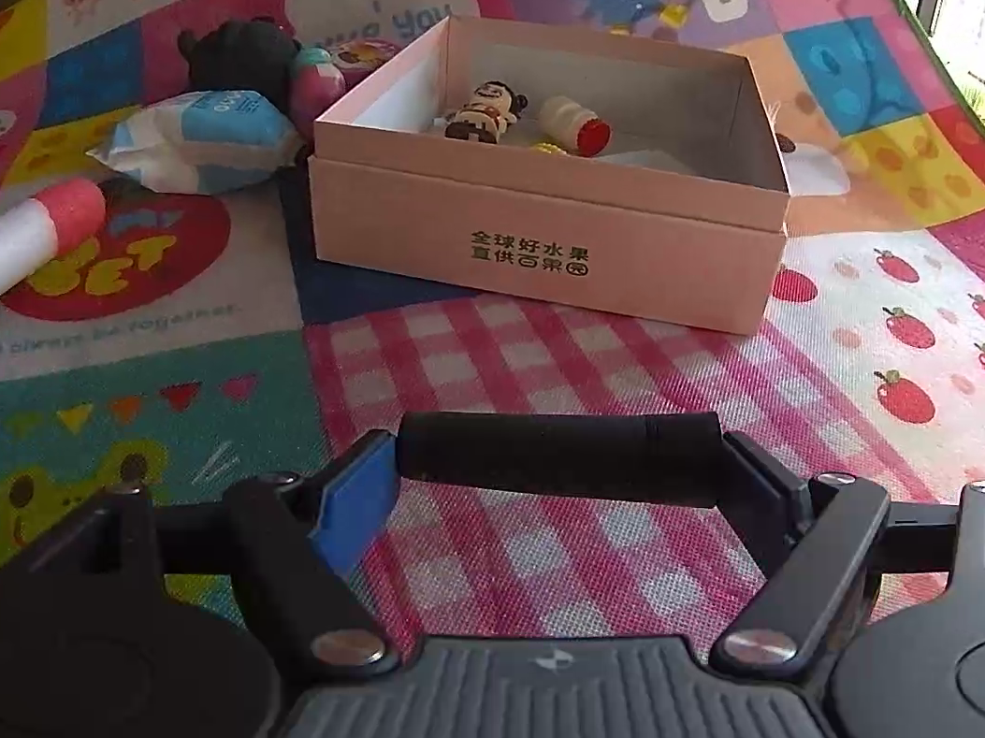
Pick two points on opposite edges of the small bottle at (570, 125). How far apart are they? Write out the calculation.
Actual size ~ 4.8 cm
Opposite edges: (541, 108), (605, 146)
Size in the image = sqrt((605 - 541)**2 + (146 - 108)**2) = 74 px
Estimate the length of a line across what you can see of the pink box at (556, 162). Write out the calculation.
Actual size ~ 19.2 cm
Opposite edges: (317, 121), (788, 202)
Size in the image = sqrt((788 - 317)**2 + (202 - 121)**2) = 478 px
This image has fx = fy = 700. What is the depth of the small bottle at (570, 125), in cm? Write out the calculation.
Depth = focal length * actual size / size in the image = 700 * 4.8 / 74 = 45.4 cm
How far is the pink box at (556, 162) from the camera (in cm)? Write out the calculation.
Depth = focal length * actual size / size in the image = 700 * 19.2 / 478 = 28.1 cm
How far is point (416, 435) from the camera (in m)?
0.135
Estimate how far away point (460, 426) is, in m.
0.135
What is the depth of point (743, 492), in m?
0.110
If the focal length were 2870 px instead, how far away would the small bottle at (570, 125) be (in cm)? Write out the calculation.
Depth = focal length * actual size / size in the image = 2870 * 4.8 / 74 = 186.2 cm
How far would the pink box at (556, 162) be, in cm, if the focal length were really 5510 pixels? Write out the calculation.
Depth = focal length * actual size / size in the image = 5510 * 19.2 / 478 = 221.3 cm
